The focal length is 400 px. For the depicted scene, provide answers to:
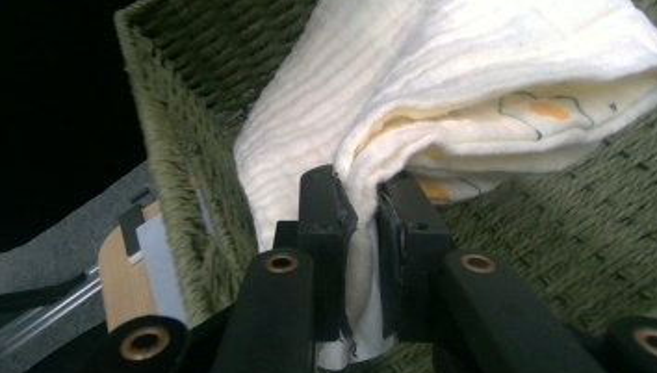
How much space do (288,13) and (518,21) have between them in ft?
0.663

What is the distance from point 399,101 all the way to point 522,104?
0.029 m

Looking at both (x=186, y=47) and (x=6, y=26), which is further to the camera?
(x=6, y=26)

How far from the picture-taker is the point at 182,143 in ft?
0.649

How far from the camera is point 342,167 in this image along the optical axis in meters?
0.099

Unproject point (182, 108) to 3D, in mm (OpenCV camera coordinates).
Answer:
(-84, -45, 230)

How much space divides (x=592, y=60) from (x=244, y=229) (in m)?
0.163

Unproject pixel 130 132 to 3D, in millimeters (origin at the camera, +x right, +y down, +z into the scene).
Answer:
(-492, -134, 985)

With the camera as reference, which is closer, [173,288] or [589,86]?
[589,86]

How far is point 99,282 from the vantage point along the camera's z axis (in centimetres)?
115.2

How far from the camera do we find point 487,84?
94 mm

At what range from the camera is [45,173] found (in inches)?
38.37

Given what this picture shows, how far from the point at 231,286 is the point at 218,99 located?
194mm

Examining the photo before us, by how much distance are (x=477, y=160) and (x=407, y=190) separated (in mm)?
23

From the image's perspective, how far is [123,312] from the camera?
0.281 meters

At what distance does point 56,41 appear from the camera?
29.25 inches

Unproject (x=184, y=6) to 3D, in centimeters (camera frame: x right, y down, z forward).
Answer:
(-8.7, -10.9, 23.7)

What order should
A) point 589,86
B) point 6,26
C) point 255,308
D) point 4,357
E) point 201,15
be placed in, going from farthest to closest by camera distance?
point 4,357, point 6,26, point 201,15, point 589,86, point 255,308

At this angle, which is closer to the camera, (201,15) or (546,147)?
(546,147)

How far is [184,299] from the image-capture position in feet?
0.356

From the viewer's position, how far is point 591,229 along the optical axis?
0.194 metres

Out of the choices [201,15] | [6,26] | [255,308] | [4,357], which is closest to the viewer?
[255,308]
